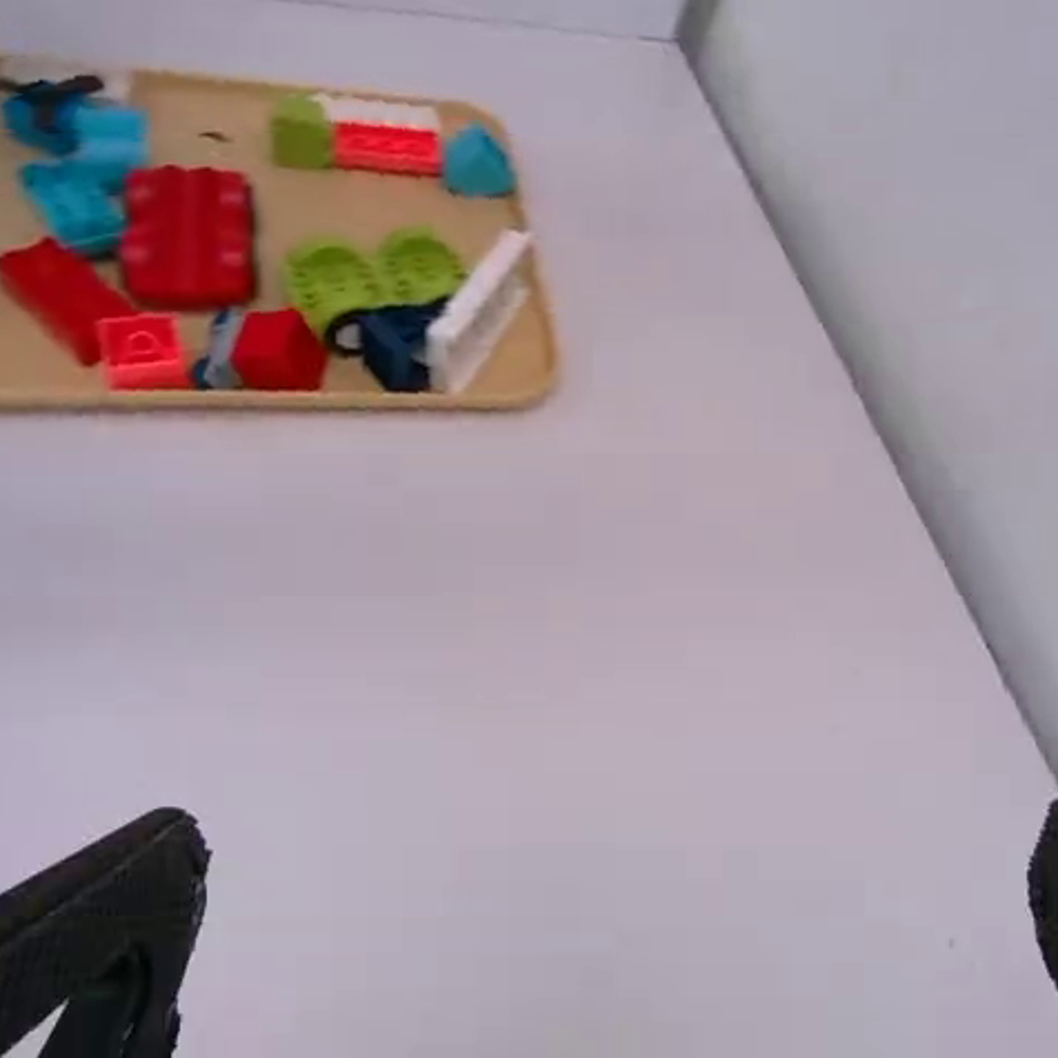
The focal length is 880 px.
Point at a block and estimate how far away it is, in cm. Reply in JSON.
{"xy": [50, 281], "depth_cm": 40.1}
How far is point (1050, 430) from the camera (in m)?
0.422
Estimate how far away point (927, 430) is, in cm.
50.3
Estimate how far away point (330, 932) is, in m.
0.297
